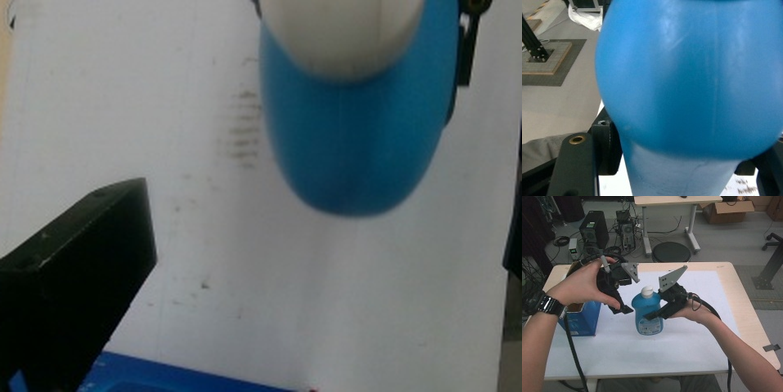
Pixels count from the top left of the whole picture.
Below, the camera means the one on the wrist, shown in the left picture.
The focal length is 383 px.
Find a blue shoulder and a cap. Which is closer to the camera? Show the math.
Blue shoulder: at (358, 136), depth: about 9.7 cm
Cap: at (343, 15), depth: about 7.5 cm
Comparison: 7.5 < 9.7
Closer: cap
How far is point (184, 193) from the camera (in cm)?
36.1
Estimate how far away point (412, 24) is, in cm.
7.6
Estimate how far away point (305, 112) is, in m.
0.10
